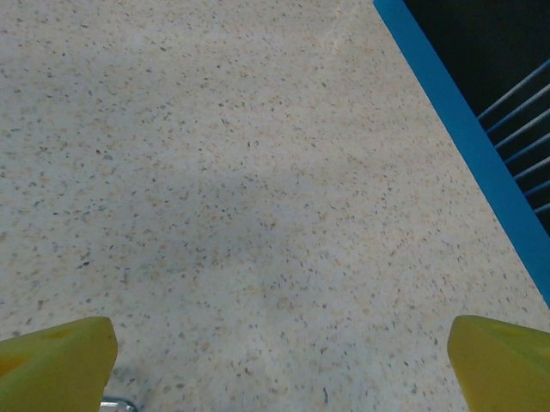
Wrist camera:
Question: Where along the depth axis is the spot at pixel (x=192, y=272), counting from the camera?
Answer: around 0.197 m

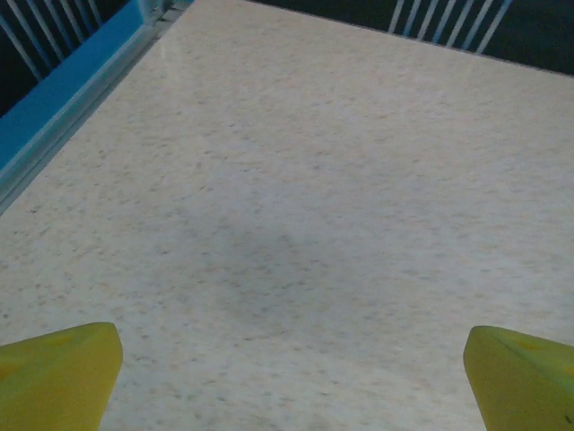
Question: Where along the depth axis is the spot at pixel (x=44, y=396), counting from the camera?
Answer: around 0.067 m

